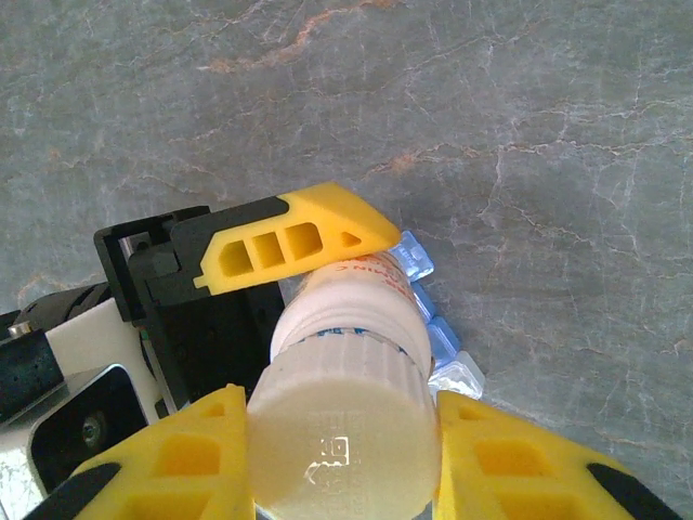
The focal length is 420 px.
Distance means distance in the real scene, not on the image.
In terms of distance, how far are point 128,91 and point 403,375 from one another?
397 mm

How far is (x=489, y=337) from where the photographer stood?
28.1cm

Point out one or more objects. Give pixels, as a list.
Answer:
- pill box (435, 328)

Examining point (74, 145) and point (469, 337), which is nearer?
point (469, 337)

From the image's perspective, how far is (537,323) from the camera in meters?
0.266

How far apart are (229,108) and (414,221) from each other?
0.172 metres

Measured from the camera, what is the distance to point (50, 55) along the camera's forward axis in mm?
406

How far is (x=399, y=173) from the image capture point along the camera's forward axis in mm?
284

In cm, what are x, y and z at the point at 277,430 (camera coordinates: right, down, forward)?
(-1.3, 3.1, 7.5)

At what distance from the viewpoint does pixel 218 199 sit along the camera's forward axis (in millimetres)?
356

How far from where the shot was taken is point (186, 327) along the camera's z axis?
154 millimetres

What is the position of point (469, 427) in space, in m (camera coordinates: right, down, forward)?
(0.021, 0.030, 0.074)

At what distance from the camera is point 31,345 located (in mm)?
109

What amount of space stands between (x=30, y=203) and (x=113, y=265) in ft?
1.416

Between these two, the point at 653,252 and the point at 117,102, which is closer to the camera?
the point at 653,252

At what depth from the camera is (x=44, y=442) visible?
0.304ft

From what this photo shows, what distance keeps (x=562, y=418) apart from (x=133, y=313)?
26.1 centimetres

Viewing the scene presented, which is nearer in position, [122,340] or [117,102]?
[122,340]
